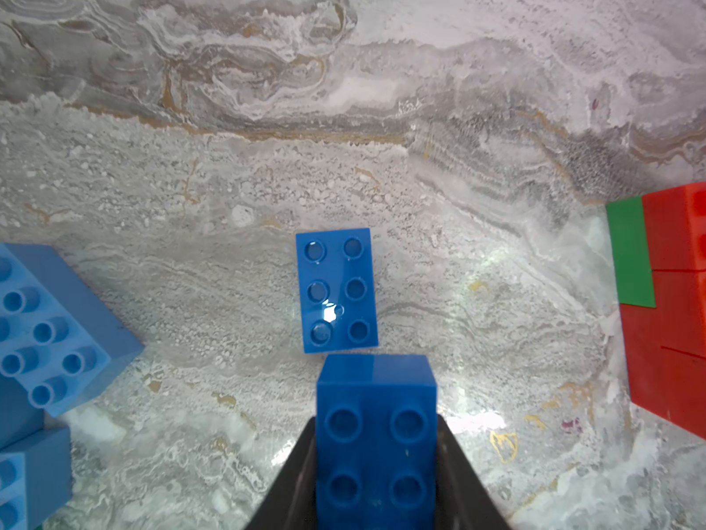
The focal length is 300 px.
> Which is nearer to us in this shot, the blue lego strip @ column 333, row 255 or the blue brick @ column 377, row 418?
blue brick
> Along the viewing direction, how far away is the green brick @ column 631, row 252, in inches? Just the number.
6
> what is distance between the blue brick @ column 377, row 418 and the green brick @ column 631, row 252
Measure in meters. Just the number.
0.14
